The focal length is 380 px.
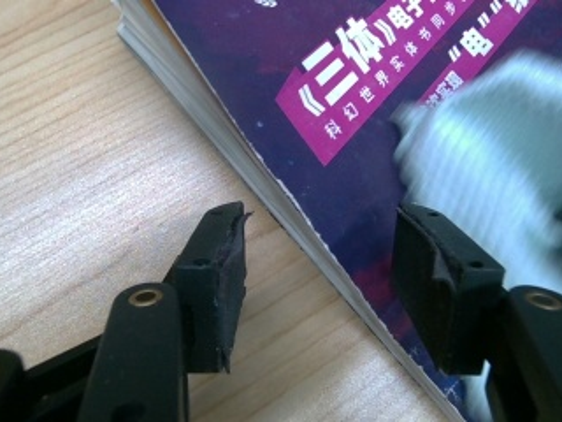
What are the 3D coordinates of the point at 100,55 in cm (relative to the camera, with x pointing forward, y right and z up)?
(12.3, -5.9, 5.1)

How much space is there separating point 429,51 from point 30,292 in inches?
5.85

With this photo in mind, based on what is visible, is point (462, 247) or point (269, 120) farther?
point (269, 120)

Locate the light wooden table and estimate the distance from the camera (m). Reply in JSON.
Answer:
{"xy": [23, 176], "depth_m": 0.110}

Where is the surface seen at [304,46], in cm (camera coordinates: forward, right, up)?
(12.5, 0.8, 5.4)

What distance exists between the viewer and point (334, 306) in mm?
115

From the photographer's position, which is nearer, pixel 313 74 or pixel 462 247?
pixel 462 247

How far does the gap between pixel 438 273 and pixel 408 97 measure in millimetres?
77

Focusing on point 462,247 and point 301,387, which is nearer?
point 462,247

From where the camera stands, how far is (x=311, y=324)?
0.369ft

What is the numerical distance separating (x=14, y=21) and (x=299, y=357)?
138 millimetres

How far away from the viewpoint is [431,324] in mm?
79

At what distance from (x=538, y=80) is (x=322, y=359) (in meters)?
0.117

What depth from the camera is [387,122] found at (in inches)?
5.03

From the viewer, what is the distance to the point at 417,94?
132 millimetres

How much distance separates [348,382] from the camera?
0.110 metres

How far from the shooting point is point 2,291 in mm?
101

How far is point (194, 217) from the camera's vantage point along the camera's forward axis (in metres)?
0.115
